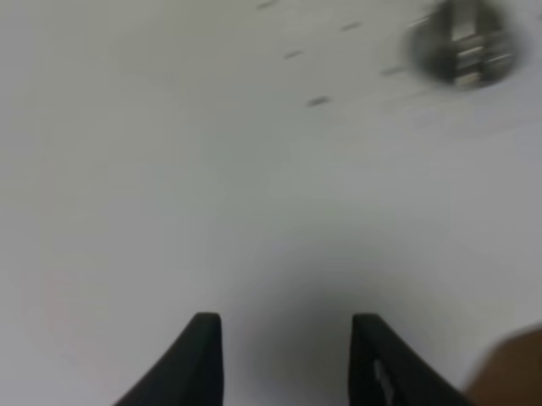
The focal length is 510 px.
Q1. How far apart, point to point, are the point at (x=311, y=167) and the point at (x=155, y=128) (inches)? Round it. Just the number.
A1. 5

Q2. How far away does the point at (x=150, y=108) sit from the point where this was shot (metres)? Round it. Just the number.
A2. 0.42

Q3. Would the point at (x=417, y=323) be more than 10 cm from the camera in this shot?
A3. Yep

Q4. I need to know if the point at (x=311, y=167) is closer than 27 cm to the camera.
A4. Nope

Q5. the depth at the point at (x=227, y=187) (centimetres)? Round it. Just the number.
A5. 37

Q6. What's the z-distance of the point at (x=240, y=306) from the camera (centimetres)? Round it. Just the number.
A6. 33

